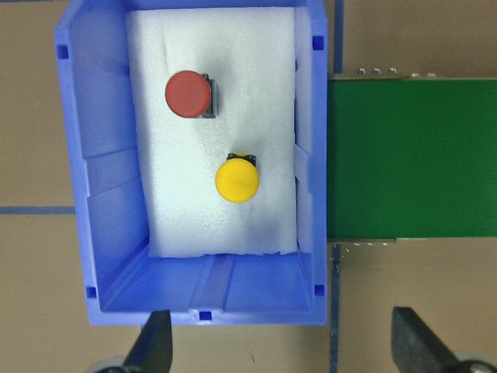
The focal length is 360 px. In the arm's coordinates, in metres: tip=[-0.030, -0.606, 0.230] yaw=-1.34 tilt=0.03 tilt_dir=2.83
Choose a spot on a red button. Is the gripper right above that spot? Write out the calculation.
Red button: at (187, 88)
Going straight down, the gripper lands at: (267, 216)
Gap right in the picture ≈ -0.062 m
Gap up in the picture ≈ 0.116 m
Picture right, in the arm's axes = (cos(yaw), sin(yaw)) = (cos(-1.34), sin(-1.34)) = (0.229, -0.973)
Picture up, in the arm's axes = (-sin(yaw), cos(yaw)) = (0.973, 0.229)
Move = gap right * picture right + gap up * picture up = -0.062 * (0.229, -0.973) + 0.116 * (0.973, 0.229) = (0.099, 0.087) m
Target = tip + move = (-0.030, -0.606) + (0.099, 0.087) = (0.069, -0.519) m
Length of the move = sqrt(0.099^2 + 0.087^2) = 0.132 m
Lined up (within 0.02 m)? 0.132 >= 0.02, so no
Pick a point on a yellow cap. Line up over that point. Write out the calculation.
Yellow cap: at (237, 178)
Going straight down, the gripper lands at: (267, 216)
Gap right in the picture ≈ -0.027 m
Gap up in the picture ≈ 0.044 m
Picture right, in the arm's axes = (cos(yaw), sin(yaw)) = (cos(-1.34), sin(-1.34)) = (0.229, -0.973)
Picture up, in the arm's axes = (-sin(yaw), cos(yaw)) = (0.973, 0.229)
Move = gap right * picture right + gap up * picture up = -0.027 * (0.229, -0.973) + 0.044 * (0.973, 0.229) = (0.037, 0.036) m
Target = tip + move = (-0.030, -0.606) + (0.037, 0.036) = (0.007, -0.570) m
Length of the move = sqrt(0.037^2 + 0.036^2) = 0.052 m
Already lined up (within 0.02 m)? 0.052 >= 0.02, so no
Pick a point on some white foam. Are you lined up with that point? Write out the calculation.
White foam: at (242, 46)
Going straight down, the gripper lands at: (267, 216)
Gap right in the picture ≈ -0.022 m
Gap up in the picture ≈ 0.164 m
Picture right, in the arm's axes = (cos(yaw), sin(yaw)) = (cos(-1.34), sin(-1.34)) = (0.229, -0.973)
Picture up, in the arm's axes = (-sin(yaw), cos(yaw)) = (0.973, 0.229)
Move = gap right * picture right + gap up * picture up = -0.022 * (0.229, -0.973) + 0.164 * (0.973, 0.229) = (0.155, 0.059) m
Target = tip + move = (-0.030, -0.606) + (0.155, 0.059) = (0.125, -0.547) m
Length of the move = sqrt(0.155^2 + 0.059^2) = 0.166 m
Lined up (within 0.02 m)? 0.166 >= 0.02, so no
